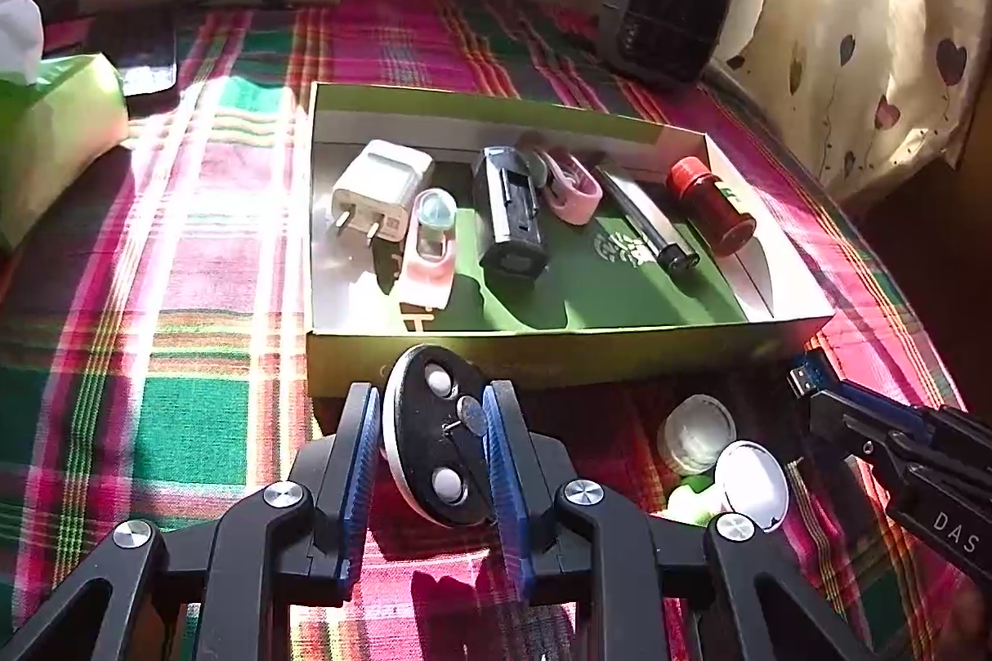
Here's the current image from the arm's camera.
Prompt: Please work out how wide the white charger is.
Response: 32 mm.

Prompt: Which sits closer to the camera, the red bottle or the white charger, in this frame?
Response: The white charger.

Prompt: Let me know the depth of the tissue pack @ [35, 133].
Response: 159 mm.

